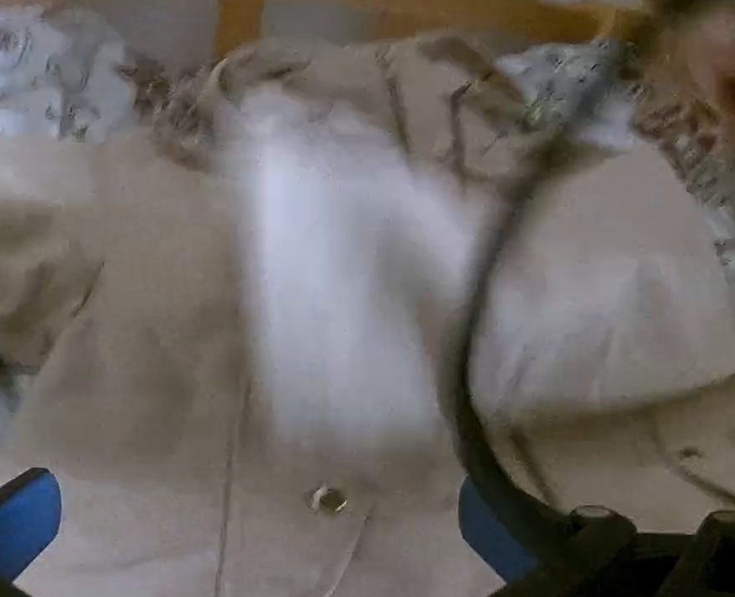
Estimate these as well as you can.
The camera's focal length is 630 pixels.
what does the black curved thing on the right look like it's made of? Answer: It looks like a rubber- or plastic-coated cable.
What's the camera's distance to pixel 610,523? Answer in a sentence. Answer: It's 93 mm away.
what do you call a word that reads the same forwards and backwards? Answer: It's called a palindrome.
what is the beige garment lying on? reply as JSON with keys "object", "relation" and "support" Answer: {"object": "beige garment", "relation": "on", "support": "patterned fabric"}
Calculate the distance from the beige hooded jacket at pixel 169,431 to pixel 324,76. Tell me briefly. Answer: Roughly 332 mm.
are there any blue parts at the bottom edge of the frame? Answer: Yes, there are two blue gripper tips at the bottom.
